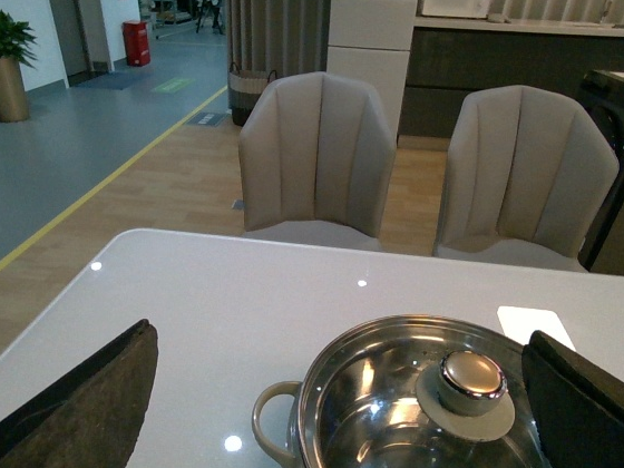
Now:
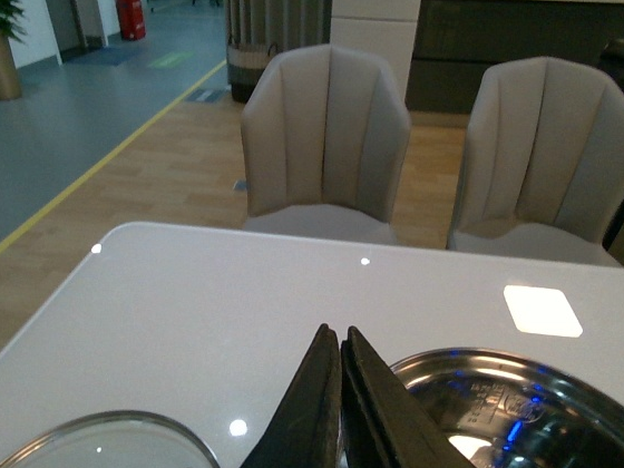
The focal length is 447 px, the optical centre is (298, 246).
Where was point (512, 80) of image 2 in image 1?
[489, 106]
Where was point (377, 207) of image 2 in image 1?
[365, 223]
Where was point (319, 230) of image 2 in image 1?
[311, 244]
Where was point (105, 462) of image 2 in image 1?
hidden
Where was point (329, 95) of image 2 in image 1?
[321, 118]
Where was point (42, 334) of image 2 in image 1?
[55, 324]
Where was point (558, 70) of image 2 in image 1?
[533, 97]
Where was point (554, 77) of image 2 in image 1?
[529, 103]
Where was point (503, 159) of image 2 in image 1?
[483, 179]
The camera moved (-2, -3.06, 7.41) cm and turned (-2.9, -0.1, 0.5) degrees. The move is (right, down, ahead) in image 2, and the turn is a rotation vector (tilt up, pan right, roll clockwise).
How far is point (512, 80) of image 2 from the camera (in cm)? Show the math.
Match in image 1: (489, 106)
Lens distortion: small
With the camera's turn undone = (489, 106) rotated by (2.9, 0.1, -0.5) degrees = (492, 79)
Shift in x = 492 - 512 = -20 px
Pixels from centre = 492 - 298 = 194 px
Depth = (focal length * move right - pixels from centre * move ahead) / shift = (447 * (-2) - 194 * 7.41) / (-20) = (-894 - 1437.54) / (-20) = -2331.54 / (-20) = 116.6 cm
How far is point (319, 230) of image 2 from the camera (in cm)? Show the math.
Match in image 1: (311, 244)
Lens distortion: small
With the camera's turn undone = (311, 244) rotated by (2.9, 0.1, -0.5) degrees = (312, 221)
Shift in y = 221 - 230 = -9 px, too small to triangulate
Depth by eye: about 132.1 cm
